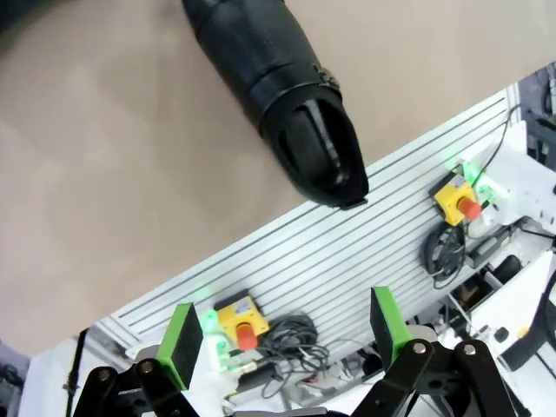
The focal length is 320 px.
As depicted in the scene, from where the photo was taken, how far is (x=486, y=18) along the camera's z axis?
0.309 m

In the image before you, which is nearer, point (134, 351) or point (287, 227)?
point (287, 227)

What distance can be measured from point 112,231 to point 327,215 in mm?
368

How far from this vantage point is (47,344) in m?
0.370

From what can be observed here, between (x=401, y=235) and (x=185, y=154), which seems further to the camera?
(x=401, y=235)

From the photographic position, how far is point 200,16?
8.73 inches

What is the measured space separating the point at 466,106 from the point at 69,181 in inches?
19.83

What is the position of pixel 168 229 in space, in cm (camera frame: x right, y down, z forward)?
(-12.8, 1.7, 34.1)

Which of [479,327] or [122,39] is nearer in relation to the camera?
[122,39]

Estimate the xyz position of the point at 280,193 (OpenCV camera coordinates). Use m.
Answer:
(-0.002, -0.024, 0.358)

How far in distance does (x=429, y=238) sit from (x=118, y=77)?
26.05 inches

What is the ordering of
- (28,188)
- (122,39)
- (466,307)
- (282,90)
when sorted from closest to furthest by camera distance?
(282,90) → (122,39) → (28,188) → (466,307)

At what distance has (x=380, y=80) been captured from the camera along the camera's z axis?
32.2 centimetres

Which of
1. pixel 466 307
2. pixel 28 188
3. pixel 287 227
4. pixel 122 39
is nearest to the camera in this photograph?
pixel 122 39

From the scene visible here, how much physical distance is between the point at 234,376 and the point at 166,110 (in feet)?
1.818

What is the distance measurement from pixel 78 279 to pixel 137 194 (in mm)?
150

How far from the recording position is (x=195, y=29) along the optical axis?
236mm

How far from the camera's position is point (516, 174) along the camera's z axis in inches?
20.52

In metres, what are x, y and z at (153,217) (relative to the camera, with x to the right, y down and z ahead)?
(-0.142, 0.004, 0.328)

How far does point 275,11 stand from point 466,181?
1.670 feet

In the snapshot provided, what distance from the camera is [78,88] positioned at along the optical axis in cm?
24.0

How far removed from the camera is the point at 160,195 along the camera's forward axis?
1.043ft

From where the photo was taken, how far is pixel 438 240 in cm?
65.1
